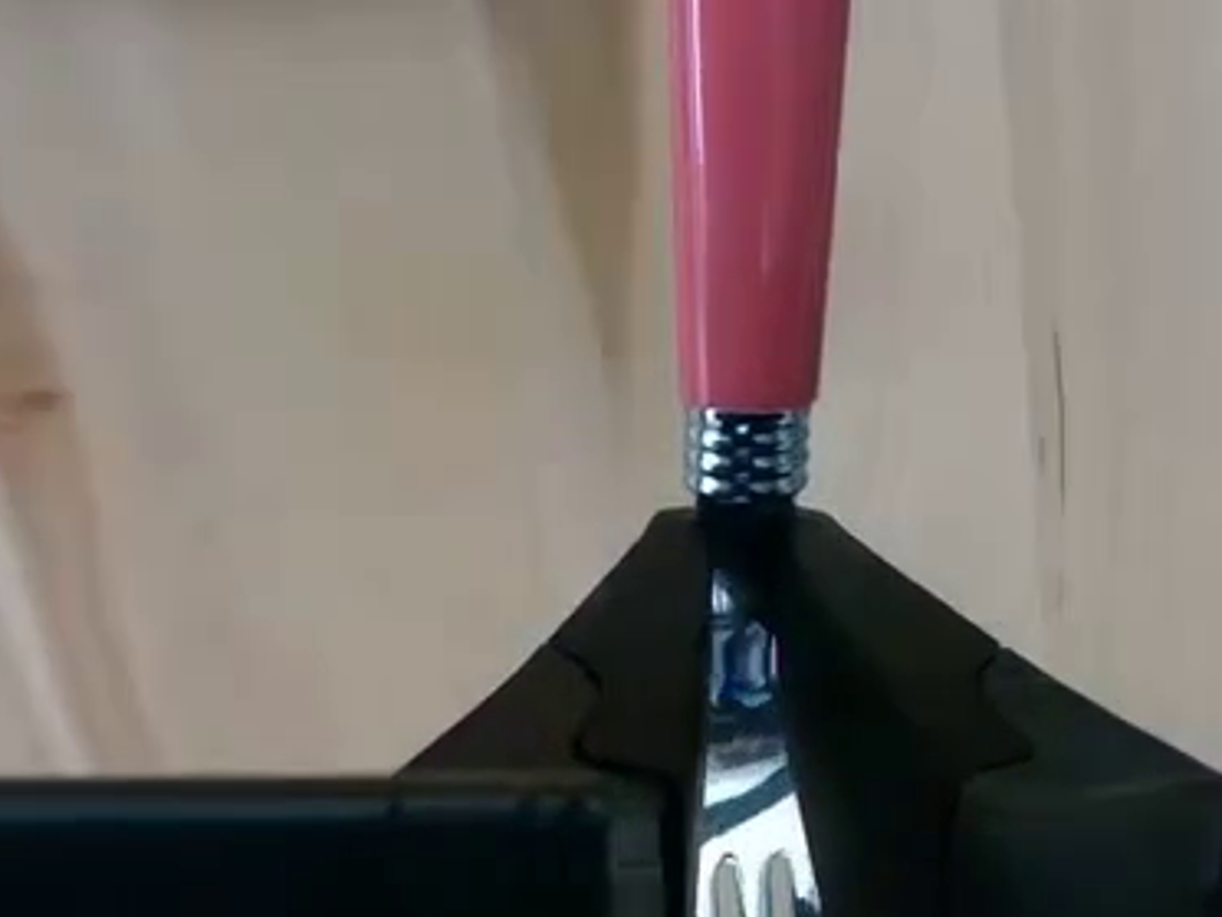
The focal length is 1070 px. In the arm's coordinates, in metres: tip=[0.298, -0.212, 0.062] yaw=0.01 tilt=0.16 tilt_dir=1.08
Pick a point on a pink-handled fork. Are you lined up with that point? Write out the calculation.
Pink-handled fork: pixel (763, 110)
Where the gripper would land: (688, 401)
Offset right in the image ≈ -0.003 m
Offset up in the image ≈ 0.045 m
Image right, in the arm's axes = (cos(yaw), sin(yaw)) = (cos(0.01), sin(0.01)) = (1.000, 0.010)
Image up, in the arm's axes = (-sin(yaw), cos(yaw)) = (-0.010, 1.000)
Move = offset right × image right + offset up × image up = -0.003 × (1.000, 0.010) + 0.045 × (-0.010, 1.000) = (-0.003, 0.045) m
New position = tip + move = (0.298, -0.212) + (-0.003, 0.045) = (0.295, -0.167) m
Length of the move = √((-0.003)² + 0.045²) = 0.045 m
Lined up (within 0.02 m)? 0.045 ≥ 0.02, so no
